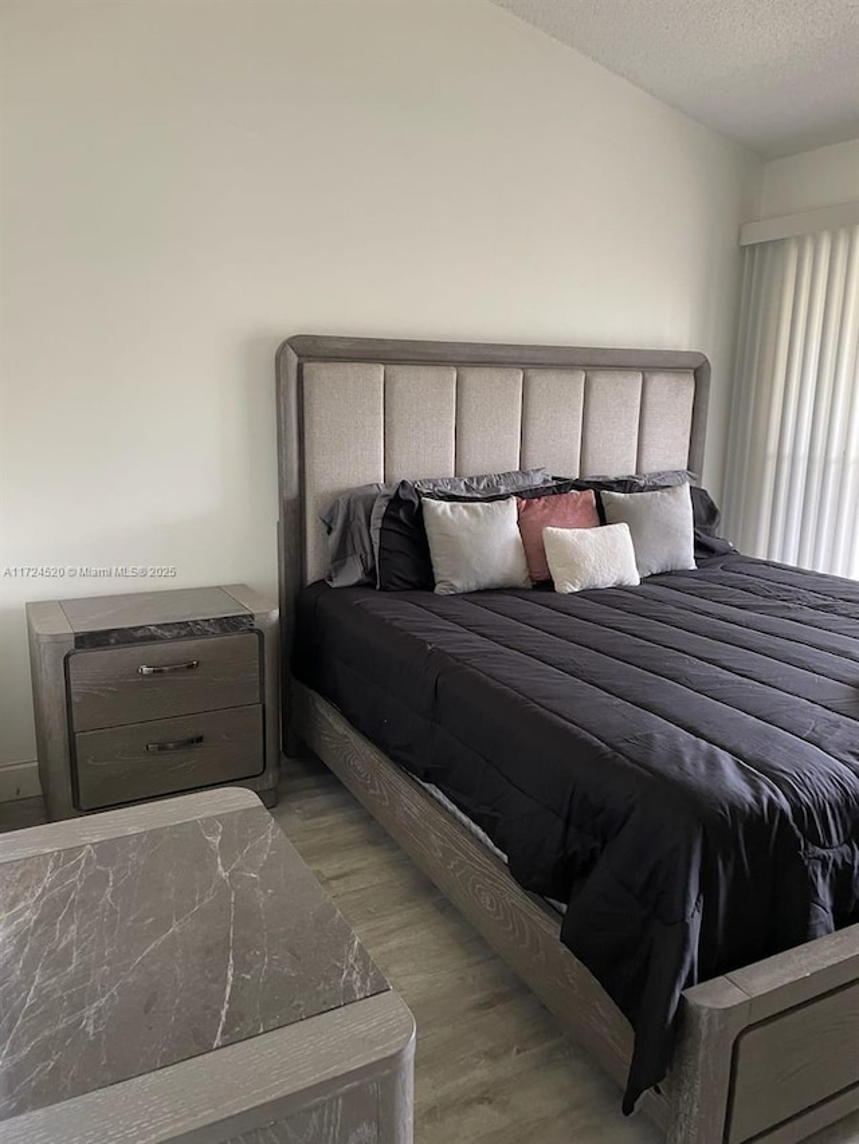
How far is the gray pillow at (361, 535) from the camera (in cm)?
298.4
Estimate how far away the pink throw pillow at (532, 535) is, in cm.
310.5
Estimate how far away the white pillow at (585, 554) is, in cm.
298.8
